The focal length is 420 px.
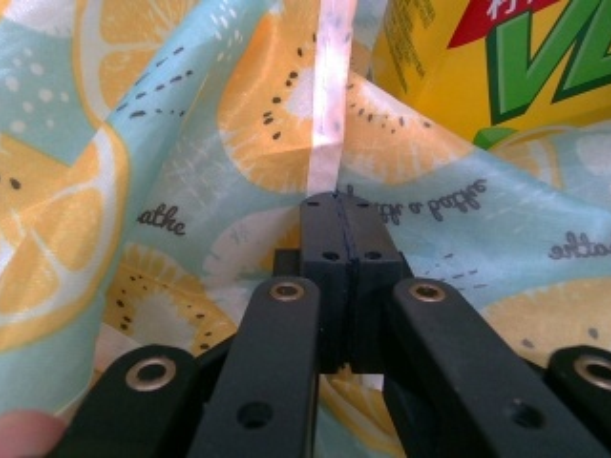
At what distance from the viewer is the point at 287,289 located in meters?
0.070

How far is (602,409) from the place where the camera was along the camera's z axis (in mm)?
50

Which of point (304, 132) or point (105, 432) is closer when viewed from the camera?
point (105, 432)

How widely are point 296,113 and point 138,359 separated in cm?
5.9

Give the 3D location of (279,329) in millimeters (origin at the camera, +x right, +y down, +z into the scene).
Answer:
(-4, 15, 61)

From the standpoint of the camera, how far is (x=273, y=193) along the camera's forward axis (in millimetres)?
94

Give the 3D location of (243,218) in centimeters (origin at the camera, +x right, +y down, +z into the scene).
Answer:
(-1.4, -0.2, 9.4)

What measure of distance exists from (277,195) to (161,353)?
0.145 ft

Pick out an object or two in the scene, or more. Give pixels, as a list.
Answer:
- carton [550, 58]

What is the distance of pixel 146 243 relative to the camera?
90 mm

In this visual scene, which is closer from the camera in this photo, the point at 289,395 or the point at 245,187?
the point at 289,395

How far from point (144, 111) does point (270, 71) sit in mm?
29

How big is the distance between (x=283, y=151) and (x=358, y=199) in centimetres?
2.0

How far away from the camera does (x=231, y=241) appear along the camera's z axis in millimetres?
94

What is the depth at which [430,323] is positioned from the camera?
0.062m

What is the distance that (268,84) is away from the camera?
0.300 feet

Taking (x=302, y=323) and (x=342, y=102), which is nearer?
(x=302, y=323)

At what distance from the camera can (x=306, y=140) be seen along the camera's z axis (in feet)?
0.298
